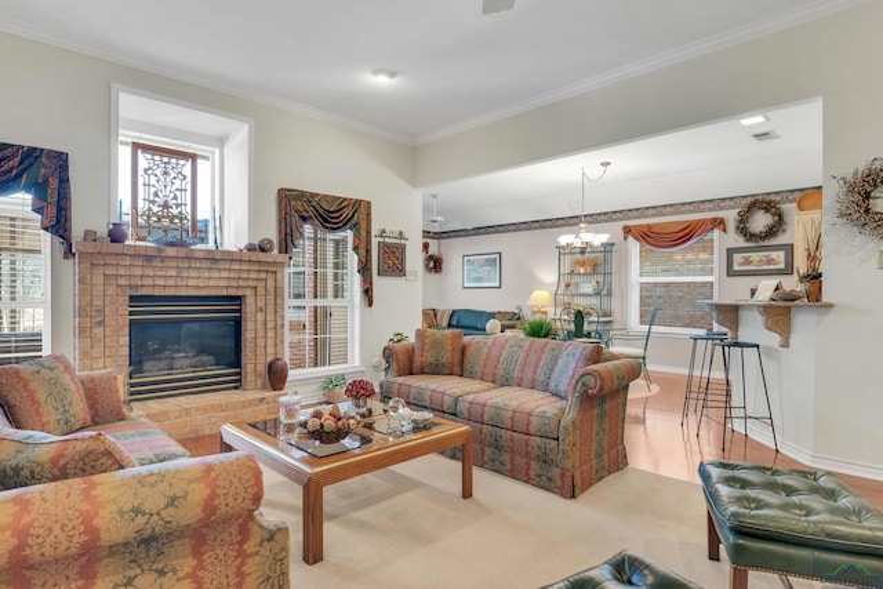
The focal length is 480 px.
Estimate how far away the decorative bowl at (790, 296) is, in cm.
347.3
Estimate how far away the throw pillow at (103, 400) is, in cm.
282.0
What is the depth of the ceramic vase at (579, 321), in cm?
448.4
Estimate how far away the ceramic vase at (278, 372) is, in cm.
451.2
